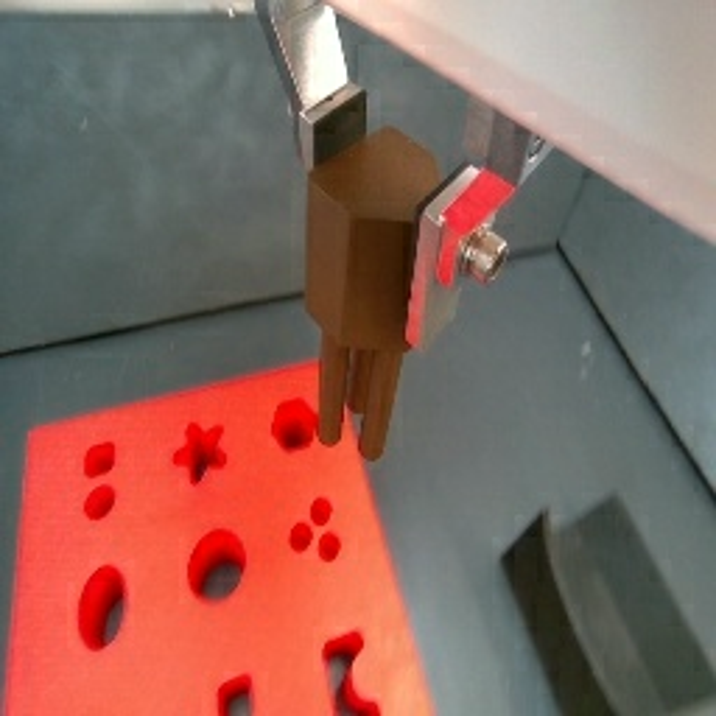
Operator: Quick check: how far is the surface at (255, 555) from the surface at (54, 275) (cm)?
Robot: ~27.4 cm
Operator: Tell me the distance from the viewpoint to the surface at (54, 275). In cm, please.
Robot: ~39.1 cm
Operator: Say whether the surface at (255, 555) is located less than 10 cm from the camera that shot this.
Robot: no
